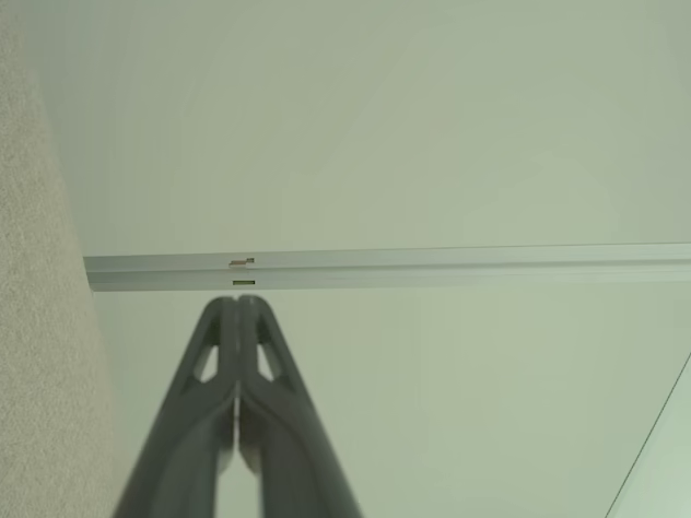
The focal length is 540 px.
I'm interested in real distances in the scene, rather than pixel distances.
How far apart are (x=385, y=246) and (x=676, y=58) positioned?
0.408 metres

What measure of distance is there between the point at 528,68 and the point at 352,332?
449 mm

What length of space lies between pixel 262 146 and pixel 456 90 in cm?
24.8

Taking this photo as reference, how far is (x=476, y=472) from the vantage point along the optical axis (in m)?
1.140

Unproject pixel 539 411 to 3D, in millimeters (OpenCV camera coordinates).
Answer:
(349, 281, 1065)

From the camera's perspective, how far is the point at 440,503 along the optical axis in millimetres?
1177

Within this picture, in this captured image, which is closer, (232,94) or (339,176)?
(232,94)

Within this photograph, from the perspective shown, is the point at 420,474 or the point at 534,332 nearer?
the point at 534,332

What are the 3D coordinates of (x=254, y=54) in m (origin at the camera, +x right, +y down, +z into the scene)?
(-0.109, -0.250, 0.649)

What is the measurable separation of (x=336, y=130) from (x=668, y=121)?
1.388ft

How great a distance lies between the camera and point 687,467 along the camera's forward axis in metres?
1.198

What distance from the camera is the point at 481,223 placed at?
0.827 m

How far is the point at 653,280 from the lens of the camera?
930 mm

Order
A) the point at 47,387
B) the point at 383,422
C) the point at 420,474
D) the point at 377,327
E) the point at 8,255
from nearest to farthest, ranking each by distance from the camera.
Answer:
the point at 8,255, the point at 47,387, the point at 377,327, the point at 383,422, the point at 420,474

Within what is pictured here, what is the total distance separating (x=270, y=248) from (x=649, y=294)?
60.1cm

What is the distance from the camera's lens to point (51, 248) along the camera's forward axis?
13.15 inches

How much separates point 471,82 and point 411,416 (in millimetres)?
600

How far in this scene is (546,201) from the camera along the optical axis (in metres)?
0.825

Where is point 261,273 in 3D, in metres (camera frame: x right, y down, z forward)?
(-0.127, 0.022, 0.819)

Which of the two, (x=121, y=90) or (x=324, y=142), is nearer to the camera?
(x=121, y=90)

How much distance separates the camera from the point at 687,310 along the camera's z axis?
0.982 m

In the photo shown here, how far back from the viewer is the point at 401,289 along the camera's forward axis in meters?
0.871

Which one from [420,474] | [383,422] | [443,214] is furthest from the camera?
[420,474]
